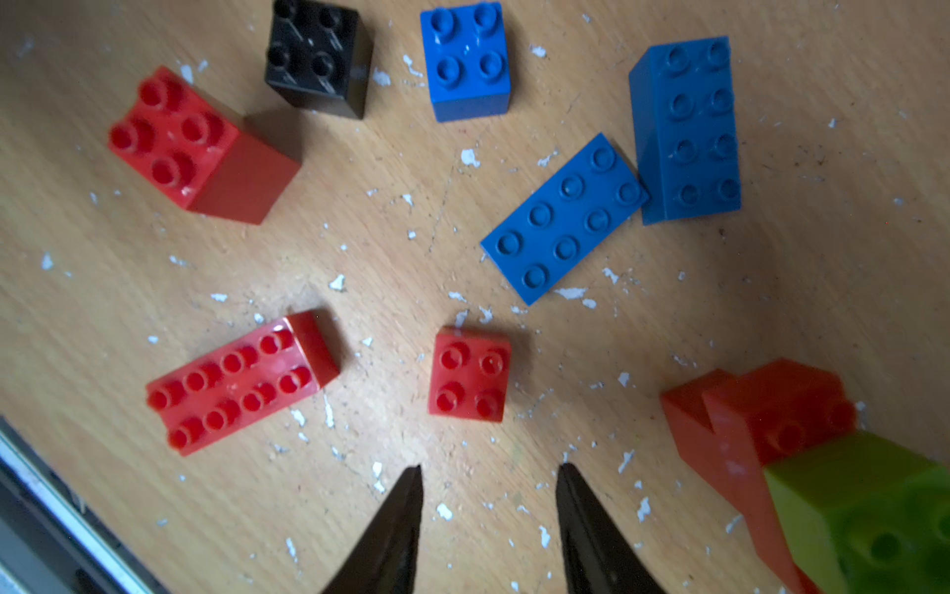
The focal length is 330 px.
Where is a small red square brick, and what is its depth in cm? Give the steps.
Location: (468, 374)
Edges: (432, 369), (508, 379)
Size in the image = sqrt((508 - 432)^2 + (379 - 369)^2) = 77 px
Real size: about 3.1 cm
Depth = focal length * real size / size in the image = 330 * 3.1 / 77 = 13.3 cm
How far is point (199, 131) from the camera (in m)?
0.111
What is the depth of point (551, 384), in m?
0.156
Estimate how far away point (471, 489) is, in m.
0.158
